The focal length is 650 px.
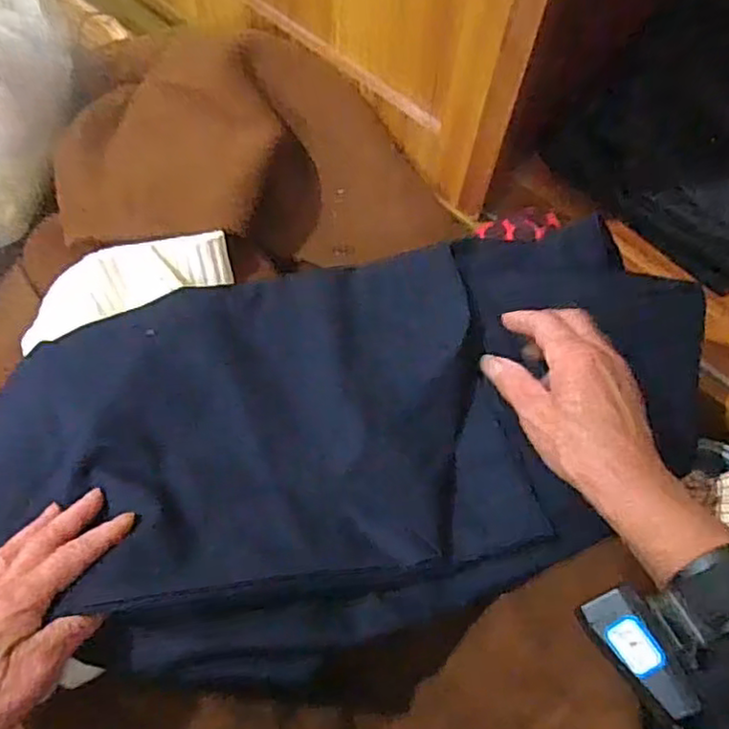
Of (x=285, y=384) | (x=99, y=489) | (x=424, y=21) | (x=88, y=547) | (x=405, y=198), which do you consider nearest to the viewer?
(x=88, y=547)

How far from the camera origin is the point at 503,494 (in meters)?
0.415

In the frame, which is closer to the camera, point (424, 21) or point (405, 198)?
point (424, 21)

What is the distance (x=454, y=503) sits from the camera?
411mm

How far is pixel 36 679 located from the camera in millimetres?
293

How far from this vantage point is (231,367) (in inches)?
17.72

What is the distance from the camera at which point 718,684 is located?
0.289 metres

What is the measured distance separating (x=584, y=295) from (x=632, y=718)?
0.292 metres

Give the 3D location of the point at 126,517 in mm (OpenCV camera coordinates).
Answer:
(-139, 93, 366)

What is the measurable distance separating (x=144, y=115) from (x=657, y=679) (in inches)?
22.37

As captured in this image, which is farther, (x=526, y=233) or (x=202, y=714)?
(x=526, y=233)

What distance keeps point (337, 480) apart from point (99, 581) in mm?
155

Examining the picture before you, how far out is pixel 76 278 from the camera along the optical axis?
531mm

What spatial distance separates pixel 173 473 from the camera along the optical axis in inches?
16.10

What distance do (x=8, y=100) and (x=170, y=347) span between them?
0.883ft

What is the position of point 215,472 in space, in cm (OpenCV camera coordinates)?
(-9.7, 7.5, 41.5)

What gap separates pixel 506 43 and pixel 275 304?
0.790ft

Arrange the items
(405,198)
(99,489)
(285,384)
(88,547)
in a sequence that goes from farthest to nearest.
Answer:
(405,198) → (285,384) → (99,489) → (88,547)

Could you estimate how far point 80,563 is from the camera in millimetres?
339

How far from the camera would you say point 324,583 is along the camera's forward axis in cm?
37.8

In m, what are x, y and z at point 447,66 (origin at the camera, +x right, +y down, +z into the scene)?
(0.063, -0.219, 0.540)

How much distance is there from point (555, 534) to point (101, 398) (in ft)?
1.005

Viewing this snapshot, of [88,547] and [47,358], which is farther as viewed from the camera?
[47,358]
